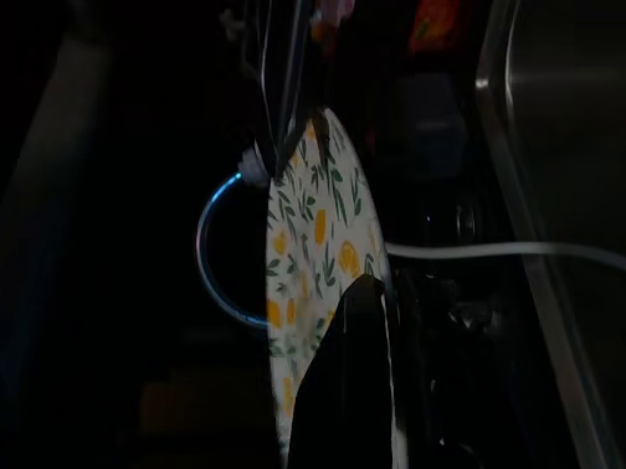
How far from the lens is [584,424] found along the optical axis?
1.250 ft

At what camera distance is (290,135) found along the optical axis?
153 mm

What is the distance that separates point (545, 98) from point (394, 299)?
1.650 ft

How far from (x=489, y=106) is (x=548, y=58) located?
78 mm

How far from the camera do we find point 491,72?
1.777 feet

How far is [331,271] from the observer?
0.163 m

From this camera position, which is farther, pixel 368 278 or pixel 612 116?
pixel 612 116

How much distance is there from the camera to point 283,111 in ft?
0.489

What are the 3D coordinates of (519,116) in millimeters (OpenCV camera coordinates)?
(218, -125, 520)

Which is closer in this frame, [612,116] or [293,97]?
[293,97]

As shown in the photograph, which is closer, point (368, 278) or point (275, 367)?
point (368, 278)

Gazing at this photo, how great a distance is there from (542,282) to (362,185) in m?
0.376

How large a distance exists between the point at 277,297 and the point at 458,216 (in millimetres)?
388

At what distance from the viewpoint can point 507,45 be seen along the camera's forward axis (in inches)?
19.40

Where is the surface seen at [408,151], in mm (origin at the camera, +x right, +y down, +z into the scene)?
(112, -97, 588)

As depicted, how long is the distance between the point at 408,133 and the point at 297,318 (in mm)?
413

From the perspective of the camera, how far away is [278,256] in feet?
0.784

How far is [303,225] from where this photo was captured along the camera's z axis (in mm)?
192

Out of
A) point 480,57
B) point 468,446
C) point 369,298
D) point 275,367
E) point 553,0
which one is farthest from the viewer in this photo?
point 480,57

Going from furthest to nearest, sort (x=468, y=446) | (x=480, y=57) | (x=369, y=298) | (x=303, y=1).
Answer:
(x=480, y=57) → (x=303, y=1) → (x=369, y=298) → (x=468, y=446)

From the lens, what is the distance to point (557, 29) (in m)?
0.468

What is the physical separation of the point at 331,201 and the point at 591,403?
34.1 centimetres

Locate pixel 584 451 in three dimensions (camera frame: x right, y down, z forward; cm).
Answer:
(20.4, 16.3, 37.6)
